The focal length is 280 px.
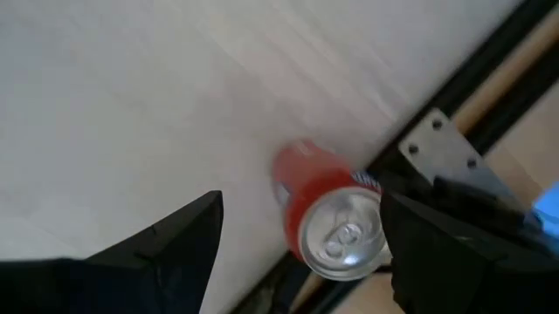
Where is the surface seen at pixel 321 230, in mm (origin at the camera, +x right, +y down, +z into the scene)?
(26, 44, 168)

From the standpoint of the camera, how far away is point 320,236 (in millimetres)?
169

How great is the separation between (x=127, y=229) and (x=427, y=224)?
281 mm

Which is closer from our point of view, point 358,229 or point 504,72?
point 358,229

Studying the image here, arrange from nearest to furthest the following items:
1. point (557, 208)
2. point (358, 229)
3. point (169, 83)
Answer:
point (358, 229) < point (169, 83) < point (557, 208)

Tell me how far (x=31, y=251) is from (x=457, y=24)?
0.463m

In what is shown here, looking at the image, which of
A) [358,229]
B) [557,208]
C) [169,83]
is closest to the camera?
[358,229]

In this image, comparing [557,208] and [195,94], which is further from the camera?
[557,208]

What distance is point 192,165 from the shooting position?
0.884 ft

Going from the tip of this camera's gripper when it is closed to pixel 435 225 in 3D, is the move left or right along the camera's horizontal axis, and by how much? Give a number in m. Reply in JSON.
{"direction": "right", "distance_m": 0.032}

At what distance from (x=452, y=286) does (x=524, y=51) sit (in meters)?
0.299

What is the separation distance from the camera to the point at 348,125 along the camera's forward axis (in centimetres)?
27.3

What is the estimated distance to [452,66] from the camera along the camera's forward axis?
0.269 meters

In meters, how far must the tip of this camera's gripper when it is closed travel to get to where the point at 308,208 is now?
0.060

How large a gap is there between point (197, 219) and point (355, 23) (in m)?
0.241

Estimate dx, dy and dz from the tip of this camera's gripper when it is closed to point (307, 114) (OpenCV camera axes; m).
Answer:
(0.017, -0.058, 0.159)

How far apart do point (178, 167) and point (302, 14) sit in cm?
18.0

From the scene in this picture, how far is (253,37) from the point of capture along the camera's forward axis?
250 mm

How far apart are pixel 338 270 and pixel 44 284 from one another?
16.4cm

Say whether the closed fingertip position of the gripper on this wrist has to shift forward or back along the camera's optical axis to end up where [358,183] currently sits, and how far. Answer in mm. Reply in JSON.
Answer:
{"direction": "forward", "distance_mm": 62}

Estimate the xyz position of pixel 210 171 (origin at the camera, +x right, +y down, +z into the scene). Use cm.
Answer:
(-6.6, 1.4, 27.2)

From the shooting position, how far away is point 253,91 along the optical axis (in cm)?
26.0

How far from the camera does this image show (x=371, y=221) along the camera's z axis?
0.171m

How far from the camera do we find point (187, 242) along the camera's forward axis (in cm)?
7.2

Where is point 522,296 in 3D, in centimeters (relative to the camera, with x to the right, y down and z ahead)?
(4.6, 2.6, 5.3)

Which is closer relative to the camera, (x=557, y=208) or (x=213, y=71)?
(x=213, y=71)

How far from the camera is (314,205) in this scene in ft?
0.544
